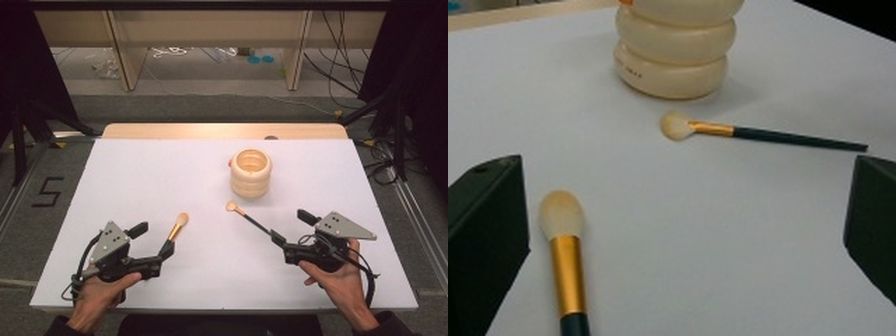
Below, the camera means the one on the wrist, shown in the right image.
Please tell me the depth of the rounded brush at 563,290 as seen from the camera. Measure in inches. Roughly 8.0in from the viewpoint.
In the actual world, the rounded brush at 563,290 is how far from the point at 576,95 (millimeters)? Straight line: 196mm.
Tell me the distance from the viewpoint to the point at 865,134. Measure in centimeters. I'd say 37.0cm.
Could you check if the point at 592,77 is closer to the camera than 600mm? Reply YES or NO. YES
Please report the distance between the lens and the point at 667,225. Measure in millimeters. Its depth is about 256mm.
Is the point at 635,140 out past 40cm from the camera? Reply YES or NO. NO
